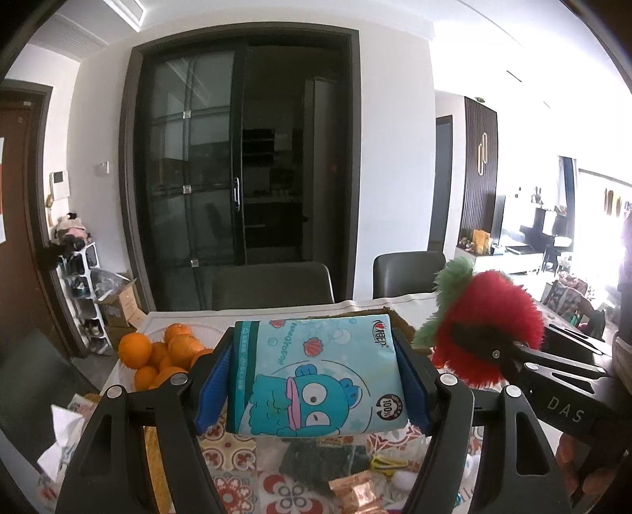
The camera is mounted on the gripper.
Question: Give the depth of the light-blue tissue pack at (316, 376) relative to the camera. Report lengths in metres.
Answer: 0.087 metres

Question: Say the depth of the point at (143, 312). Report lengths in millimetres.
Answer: 1465 millimetres

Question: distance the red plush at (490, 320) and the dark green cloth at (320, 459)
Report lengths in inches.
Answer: 11.9 inches

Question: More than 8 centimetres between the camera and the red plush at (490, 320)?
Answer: yes

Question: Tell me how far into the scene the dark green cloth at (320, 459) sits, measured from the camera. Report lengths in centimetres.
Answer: 26.8 centimetres

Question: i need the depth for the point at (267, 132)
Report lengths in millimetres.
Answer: 1466 millimetres

